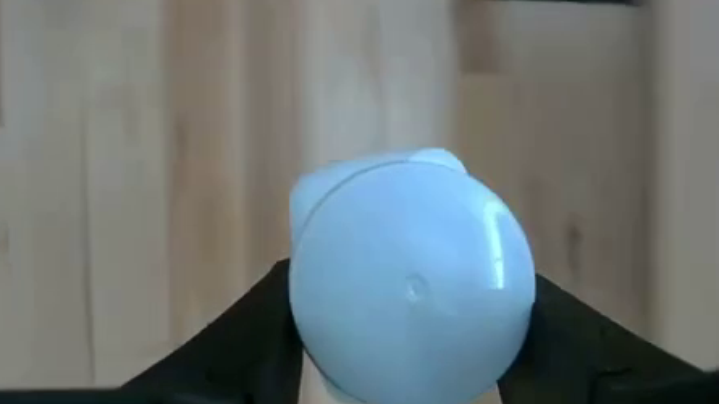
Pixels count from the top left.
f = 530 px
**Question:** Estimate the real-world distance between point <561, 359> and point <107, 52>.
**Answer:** The distance is about 29.6 centimeters.

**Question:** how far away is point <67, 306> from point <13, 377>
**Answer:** They're about 4.9 centimeters apart.

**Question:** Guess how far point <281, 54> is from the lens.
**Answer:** That's 30.9 centimeters.

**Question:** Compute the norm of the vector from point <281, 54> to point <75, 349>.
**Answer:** Approximately 20.7 centimeters.

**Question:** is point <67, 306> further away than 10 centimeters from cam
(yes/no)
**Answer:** Yes.

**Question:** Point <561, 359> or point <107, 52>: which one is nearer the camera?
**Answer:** The nearer one is point <561, 359>.

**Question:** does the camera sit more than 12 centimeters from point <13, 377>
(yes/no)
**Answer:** Yes.

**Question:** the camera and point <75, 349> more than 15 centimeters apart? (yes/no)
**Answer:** Yes.

